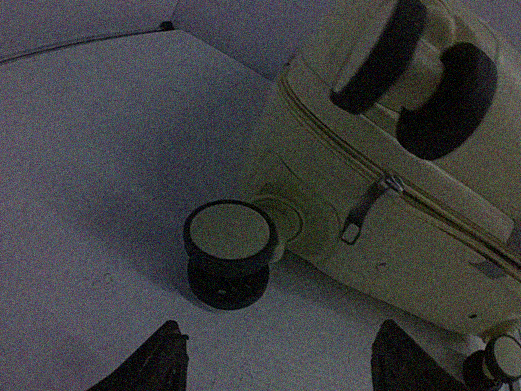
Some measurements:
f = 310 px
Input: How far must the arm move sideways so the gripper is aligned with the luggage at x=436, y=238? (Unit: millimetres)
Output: 101 mm to the right
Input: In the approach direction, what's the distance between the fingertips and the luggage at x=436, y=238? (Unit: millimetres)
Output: 87 mm
